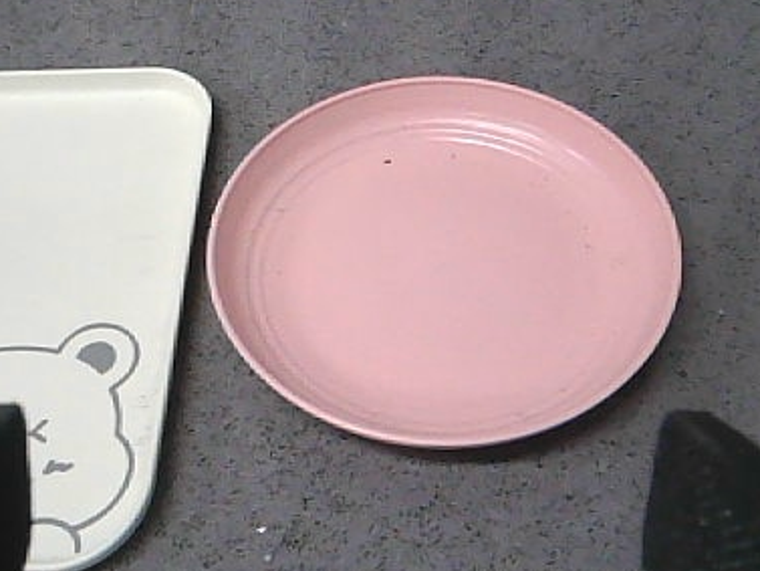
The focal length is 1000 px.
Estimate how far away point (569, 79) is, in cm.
53.1
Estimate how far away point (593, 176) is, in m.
0.461
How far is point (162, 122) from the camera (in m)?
0.516
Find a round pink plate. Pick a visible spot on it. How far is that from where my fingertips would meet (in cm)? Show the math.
Where the fingertips would meet: pixel (348, 482), depth ≈ 12.0 cm
Round pink plate: pixel (444, 253), depth ≈ 45.3 cm
Ahead = object depth − fingertip depth = 45.3 − 12.0 = 33.3 cm
Right of the fingertips ≈ 4.4 cm
Down from the fingertips ≈ -2.1 cm
Distance = √(ahead² + right² + down²) = √(33.3² + 4.4² + (-2.1)²) = 33.7 cm
